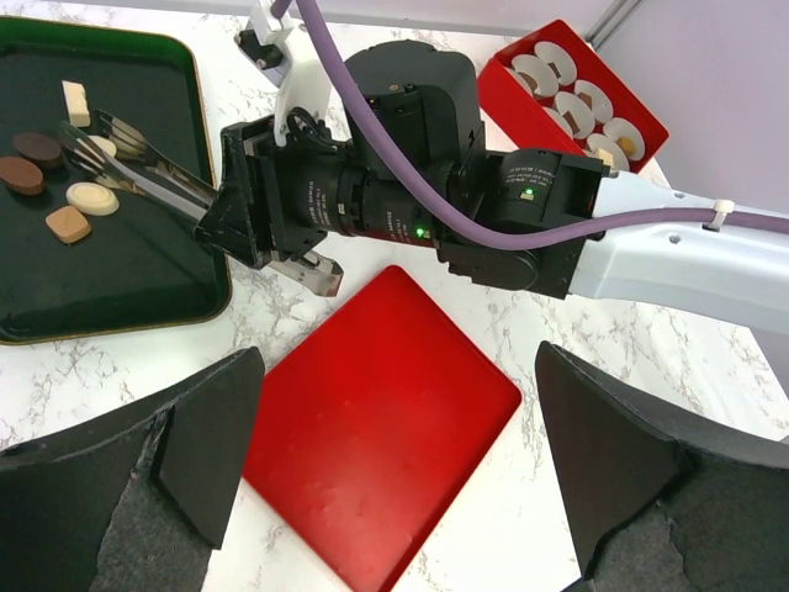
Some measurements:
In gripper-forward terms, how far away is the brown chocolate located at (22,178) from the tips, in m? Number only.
0.243
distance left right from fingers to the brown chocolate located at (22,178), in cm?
left 30.6
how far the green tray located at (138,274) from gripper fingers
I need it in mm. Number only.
351
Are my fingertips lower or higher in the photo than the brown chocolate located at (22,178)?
lower
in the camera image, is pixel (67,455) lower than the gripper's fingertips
yes
